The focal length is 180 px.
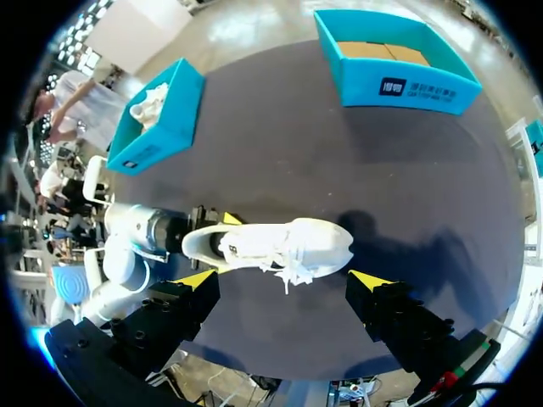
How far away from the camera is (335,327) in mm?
294

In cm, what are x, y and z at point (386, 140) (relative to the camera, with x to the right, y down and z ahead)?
(21.4, -14.2, 30.8)

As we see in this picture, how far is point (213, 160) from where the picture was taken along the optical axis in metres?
0.409

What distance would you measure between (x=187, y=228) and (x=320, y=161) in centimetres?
29.5

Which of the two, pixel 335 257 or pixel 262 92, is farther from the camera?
pixel 262 92

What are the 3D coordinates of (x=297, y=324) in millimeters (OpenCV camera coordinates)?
(29, 241, 314)

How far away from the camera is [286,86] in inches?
15.04

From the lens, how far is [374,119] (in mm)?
318

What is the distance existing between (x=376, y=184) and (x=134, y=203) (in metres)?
0.765

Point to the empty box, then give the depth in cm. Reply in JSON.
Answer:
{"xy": [399, 84], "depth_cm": 23.2}

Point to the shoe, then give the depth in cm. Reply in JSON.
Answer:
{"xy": [272, 245], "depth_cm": 25.6}

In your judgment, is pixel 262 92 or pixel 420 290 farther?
pixel 262 92

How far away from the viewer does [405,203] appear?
28.9 cm

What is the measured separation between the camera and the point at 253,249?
261mm

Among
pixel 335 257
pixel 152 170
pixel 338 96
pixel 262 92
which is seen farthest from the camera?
pixel 152 170

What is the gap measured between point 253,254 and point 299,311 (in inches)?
6.61

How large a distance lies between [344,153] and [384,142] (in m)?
0.094

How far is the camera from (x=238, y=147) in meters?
0.393

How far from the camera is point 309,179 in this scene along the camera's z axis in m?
0.342
